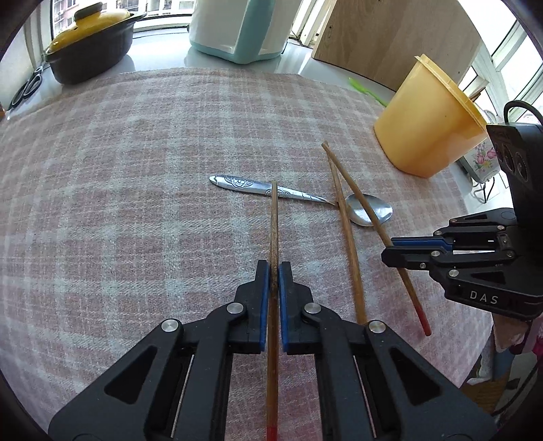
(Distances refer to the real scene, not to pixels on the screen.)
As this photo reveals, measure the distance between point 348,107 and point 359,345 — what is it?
0.304 m

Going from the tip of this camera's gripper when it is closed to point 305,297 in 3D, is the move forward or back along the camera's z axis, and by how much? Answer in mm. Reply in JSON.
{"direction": "back", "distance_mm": 41}

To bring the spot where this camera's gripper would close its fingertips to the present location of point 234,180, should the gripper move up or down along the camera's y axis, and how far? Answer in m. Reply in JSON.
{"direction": "up", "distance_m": 0.060}

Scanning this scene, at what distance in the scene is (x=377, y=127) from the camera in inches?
9.93

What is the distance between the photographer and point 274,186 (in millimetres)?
164

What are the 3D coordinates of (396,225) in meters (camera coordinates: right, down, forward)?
(0.132, 0.011, 0.195)

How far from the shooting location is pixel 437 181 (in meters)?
0.275

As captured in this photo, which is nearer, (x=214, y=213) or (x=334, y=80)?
(x=214, y=213)

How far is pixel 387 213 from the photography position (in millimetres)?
180

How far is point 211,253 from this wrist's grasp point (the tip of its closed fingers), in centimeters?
4.1

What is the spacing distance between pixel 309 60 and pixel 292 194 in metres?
0.339

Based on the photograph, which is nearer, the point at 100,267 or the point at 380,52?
the point at 100,267

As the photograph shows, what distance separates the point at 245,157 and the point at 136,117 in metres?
0.121

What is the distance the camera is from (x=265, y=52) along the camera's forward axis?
0.245 m

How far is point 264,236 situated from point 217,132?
0.104 meters

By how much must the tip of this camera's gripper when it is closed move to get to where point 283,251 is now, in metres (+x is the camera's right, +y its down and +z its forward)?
(0.008, -0.008, 0.017)

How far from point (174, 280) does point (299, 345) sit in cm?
8.9

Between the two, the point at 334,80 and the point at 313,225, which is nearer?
the point at 313,225

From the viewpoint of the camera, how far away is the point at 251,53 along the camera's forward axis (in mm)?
207

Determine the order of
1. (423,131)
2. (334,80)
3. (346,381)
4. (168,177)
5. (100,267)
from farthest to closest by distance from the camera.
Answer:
(334,80)
(423,131)
(168,177)
(100,267)
(346,381)

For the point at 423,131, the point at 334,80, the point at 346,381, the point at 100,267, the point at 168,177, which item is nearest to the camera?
the point at 346,381

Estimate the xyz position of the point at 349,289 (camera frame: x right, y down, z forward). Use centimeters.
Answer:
(6.0, 5.9, 14.9)

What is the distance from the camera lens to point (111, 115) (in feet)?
0.494

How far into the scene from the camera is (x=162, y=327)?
6.3 centimetres

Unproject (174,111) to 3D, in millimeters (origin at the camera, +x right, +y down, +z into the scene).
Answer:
(-97, -103, 173)

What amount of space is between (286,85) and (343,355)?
0.291 m

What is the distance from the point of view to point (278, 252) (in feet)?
0.439
